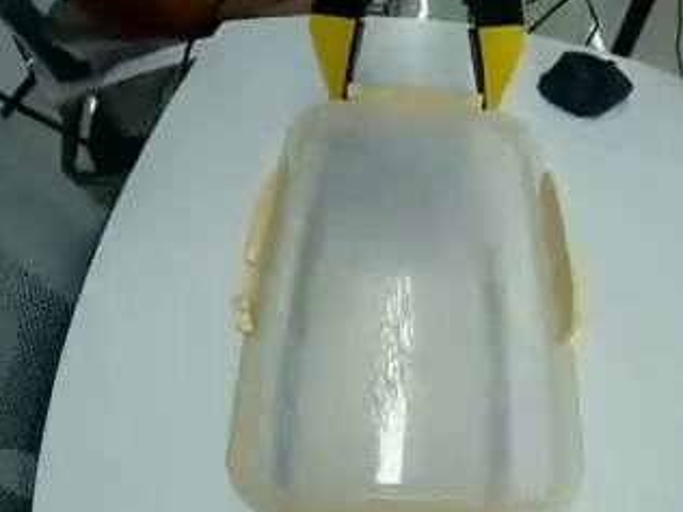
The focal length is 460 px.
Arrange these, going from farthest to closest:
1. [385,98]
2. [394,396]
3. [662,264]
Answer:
[662,264] > [385,98] > [394,396]

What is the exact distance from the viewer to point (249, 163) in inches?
12.10

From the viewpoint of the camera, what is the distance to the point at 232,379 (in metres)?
0.23

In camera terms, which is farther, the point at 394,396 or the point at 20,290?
the point at 20,290

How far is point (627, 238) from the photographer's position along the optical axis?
26.4 centimetres

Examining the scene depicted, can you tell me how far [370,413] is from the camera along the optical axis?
0.17 m

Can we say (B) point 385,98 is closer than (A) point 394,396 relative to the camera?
No

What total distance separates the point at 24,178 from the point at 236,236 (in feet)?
0.51

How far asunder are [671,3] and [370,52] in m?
3.29

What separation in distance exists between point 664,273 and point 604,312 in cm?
6.6

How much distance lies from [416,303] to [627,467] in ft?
0.48

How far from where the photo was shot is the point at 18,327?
9.39 inches

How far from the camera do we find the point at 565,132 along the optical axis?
320 mm

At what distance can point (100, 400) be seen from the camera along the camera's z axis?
221 mm

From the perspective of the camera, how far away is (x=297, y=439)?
0.546 feet

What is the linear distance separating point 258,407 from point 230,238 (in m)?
0.13

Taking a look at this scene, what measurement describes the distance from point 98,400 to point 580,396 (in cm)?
26.5

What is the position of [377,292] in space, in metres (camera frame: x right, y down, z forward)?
(0.016, 0.016, 0.199)

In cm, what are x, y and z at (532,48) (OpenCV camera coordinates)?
(18.1, -21.2, 39.1)

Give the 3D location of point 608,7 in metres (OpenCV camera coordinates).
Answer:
(1.409, -1.449, 1.949)

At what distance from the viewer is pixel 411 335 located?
188 mm

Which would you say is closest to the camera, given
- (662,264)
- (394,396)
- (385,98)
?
(394,396)

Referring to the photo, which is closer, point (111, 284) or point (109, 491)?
point (109, 491)
